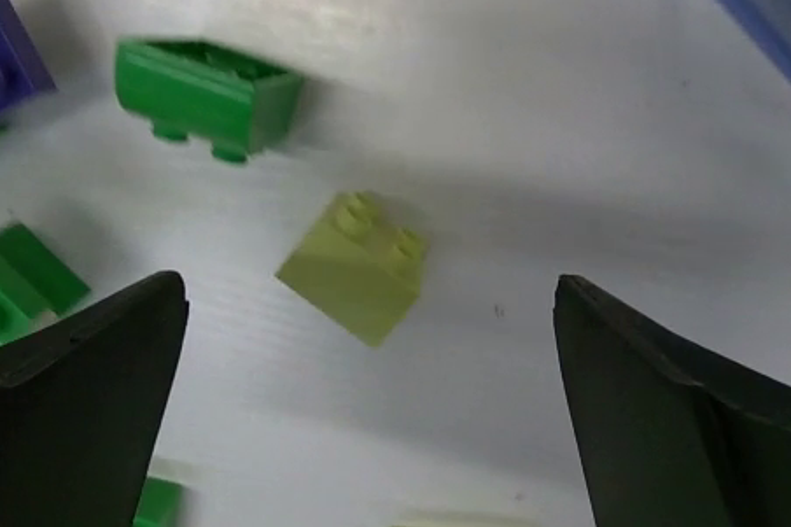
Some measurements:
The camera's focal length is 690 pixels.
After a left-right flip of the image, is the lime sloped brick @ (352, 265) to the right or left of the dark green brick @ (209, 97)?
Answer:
left
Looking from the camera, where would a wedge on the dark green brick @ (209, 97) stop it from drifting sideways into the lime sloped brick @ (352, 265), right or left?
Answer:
right
